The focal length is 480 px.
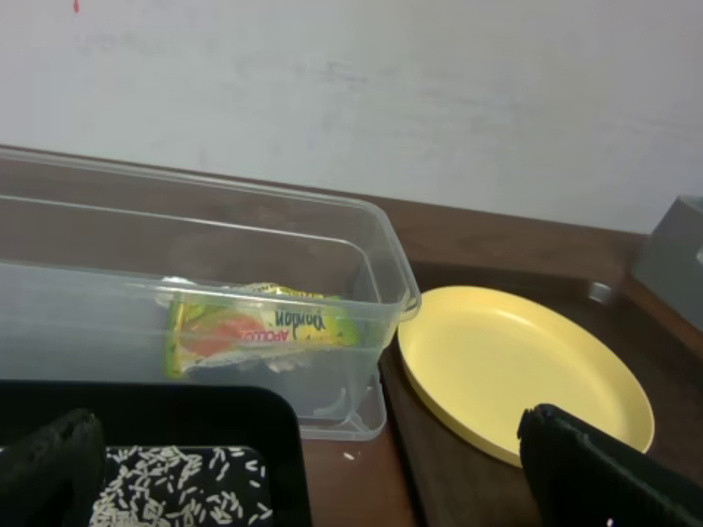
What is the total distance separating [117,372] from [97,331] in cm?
3.0

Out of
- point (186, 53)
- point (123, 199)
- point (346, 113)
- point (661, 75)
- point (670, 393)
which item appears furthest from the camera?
point (661, 75)

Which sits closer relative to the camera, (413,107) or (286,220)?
(286,220)

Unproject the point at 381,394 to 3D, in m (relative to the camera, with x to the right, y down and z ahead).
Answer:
(0.019, 0.087, 0.318)

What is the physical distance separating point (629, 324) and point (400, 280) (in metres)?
0.323

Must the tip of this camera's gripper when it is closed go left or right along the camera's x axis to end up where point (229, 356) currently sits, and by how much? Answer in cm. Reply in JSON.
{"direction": "left", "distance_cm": 5.6}

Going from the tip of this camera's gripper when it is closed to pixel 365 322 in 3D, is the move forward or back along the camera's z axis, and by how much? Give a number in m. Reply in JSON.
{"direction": "forward", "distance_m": 0.154}

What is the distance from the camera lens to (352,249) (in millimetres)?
352

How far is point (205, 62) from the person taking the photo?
0.509 m

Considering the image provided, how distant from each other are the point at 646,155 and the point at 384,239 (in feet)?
1.692

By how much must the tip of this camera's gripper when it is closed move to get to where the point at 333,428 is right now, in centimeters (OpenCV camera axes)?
(-0.2, 6.7, 19.6)

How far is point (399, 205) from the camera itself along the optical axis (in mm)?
614

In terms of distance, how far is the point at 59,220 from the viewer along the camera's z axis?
1.040 ft

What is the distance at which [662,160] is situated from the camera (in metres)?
0.660

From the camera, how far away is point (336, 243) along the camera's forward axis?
0.355 meters

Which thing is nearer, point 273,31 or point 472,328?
point 472,328

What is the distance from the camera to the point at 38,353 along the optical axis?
0.762 feet

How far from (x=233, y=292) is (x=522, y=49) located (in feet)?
1.598

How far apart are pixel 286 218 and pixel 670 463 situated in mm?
311

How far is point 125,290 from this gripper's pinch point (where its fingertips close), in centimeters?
15.3

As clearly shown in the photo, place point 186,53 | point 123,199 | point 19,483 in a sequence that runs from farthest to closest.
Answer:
point 186,53 → point 123,199 → point 19,483

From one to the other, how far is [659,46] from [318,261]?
504 millimetres

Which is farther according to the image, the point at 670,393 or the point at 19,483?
the point at 670,393

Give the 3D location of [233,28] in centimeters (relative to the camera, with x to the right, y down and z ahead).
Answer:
(-12.6, -25.0, 49.6)

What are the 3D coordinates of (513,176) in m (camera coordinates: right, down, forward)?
(0.209, -0.113, 0.640)

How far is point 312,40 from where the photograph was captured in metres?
0.515

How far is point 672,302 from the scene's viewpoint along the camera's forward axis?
1.773 ft
